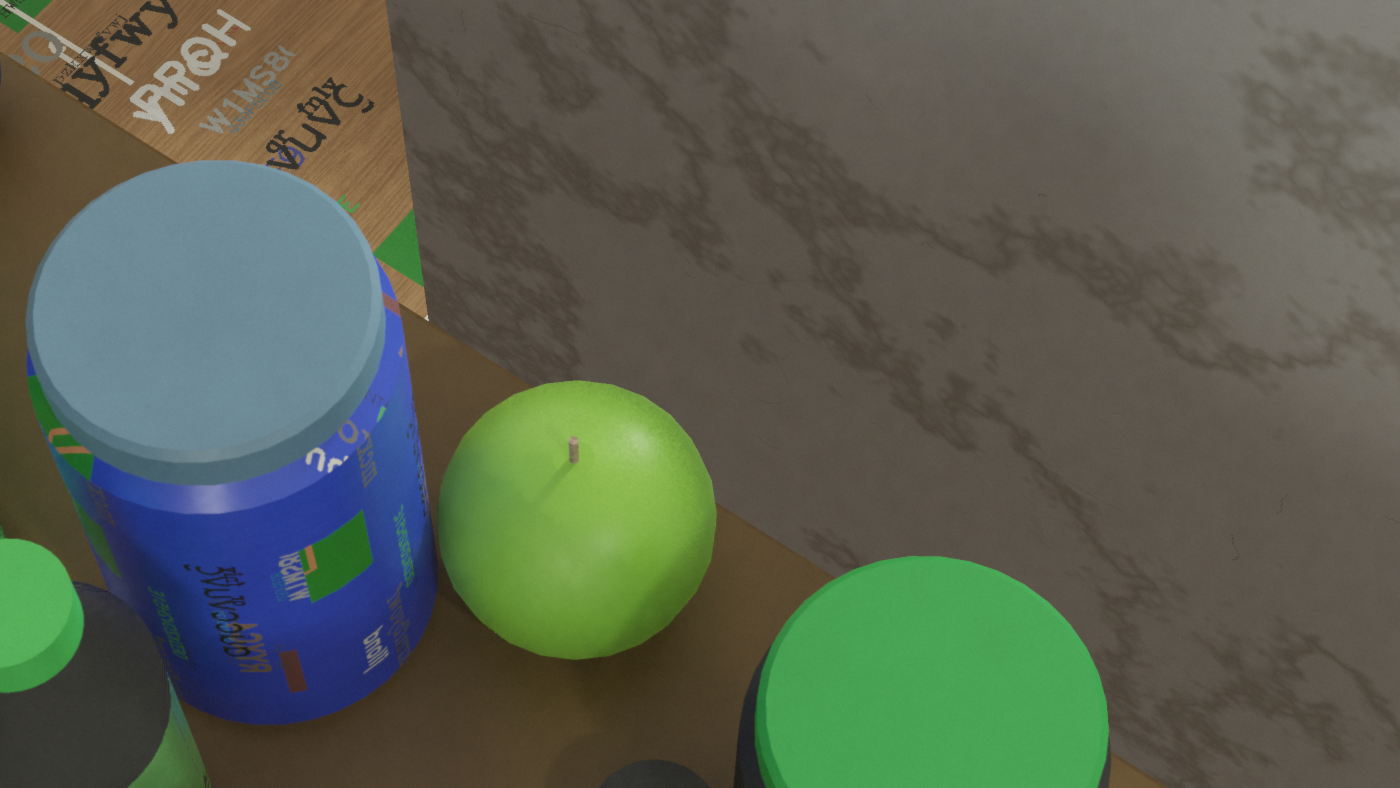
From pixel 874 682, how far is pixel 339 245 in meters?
0.157

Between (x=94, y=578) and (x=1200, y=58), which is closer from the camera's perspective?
(x=94, y=578)

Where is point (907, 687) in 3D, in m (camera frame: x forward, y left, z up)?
(0.592, -0.047, -0.067)

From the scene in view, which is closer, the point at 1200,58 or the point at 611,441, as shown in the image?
the point at 611,441

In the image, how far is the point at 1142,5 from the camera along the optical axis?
32.99 inches

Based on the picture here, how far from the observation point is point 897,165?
0.996 metres

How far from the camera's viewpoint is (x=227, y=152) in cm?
171.0

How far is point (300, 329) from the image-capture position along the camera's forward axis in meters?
0.580

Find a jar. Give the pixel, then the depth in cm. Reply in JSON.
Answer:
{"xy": [239, 434], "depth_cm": 56.7}

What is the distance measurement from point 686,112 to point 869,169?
0.092 metres

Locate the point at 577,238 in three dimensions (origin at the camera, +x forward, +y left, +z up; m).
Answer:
(1.206, 0.057, 0.072)

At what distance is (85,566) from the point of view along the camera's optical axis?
0.716 metres

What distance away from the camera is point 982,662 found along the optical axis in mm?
595

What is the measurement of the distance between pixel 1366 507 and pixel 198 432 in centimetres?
54.7

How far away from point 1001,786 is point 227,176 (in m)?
0.224

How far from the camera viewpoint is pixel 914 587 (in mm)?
604

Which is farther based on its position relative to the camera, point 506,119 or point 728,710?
point 506,119

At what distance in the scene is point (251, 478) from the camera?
57.6 cm
